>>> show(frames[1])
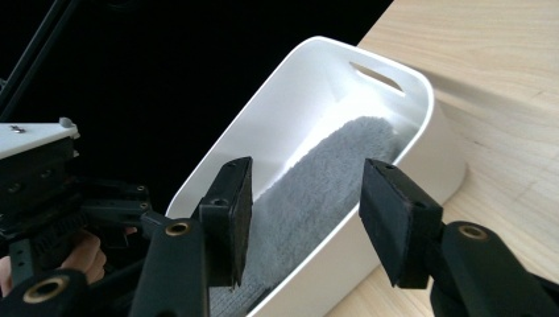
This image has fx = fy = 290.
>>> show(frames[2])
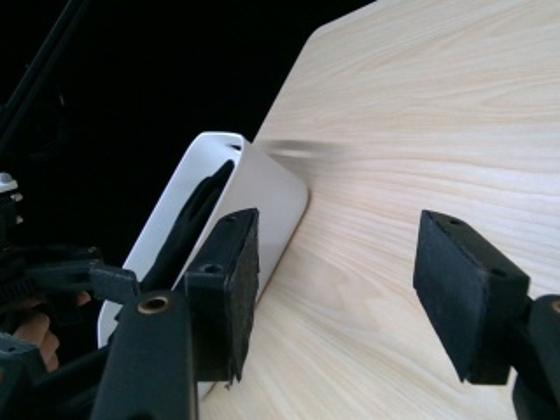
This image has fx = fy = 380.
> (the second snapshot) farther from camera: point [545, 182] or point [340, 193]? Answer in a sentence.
It's point [340, 193].
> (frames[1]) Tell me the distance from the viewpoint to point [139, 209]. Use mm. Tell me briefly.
Looks like 213 mm.
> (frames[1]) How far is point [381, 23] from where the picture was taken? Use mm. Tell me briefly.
384 mm.
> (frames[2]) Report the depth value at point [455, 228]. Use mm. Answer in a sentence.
It's 88 mm away.
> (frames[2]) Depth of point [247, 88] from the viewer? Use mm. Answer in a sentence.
The camera is 1134 mm from point [247, 88].
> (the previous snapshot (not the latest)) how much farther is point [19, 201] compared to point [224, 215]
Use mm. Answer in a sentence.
It's 123 mm deeper.
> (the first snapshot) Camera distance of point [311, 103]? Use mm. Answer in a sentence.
It's roughly 342 mm from the lens.
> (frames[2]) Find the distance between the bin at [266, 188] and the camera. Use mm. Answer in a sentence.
I'd say 367 mm.
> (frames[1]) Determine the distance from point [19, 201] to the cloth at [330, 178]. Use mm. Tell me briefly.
About 222 mm apart.
